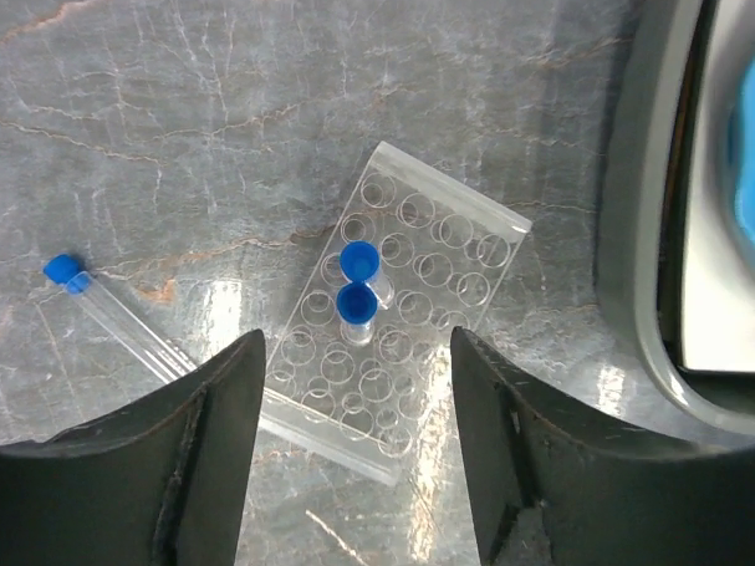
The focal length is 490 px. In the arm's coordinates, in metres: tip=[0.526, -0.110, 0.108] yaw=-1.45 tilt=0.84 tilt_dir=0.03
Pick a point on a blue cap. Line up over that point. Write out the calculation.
Blue cap: at (361, 255)
Going straight down, the gripper lands at: (342, 312)
Gap right in the picture ≈ 0.002 m
Gap up in the picture ≈ 0.027 m
Picture right, in the arm's axes = (cos(yaw), sin(yaw)) = (cos(-1.45), sin(-1.45)) = (0.121, -0.993)
Picture up, in the arm's axes = (-sin(yaw), cos(yaw)) = (0.993, 0.121)
Move = gap right * picture right + gap up * picture up = 0.002 * (0.121, -0.993) + 0.027 * (0.993, 0.121) = (0.027, 0.001) m
Target = tip + move = (0.526, -0.110) + (0.027, 0.001) = (0.553, -0.109) m
Distance to move = sqrt(0.027^2 + 0.001^2) = 0.027 m
Lined up already (within 0.02 m)? 0.027 >= 0.02, so no
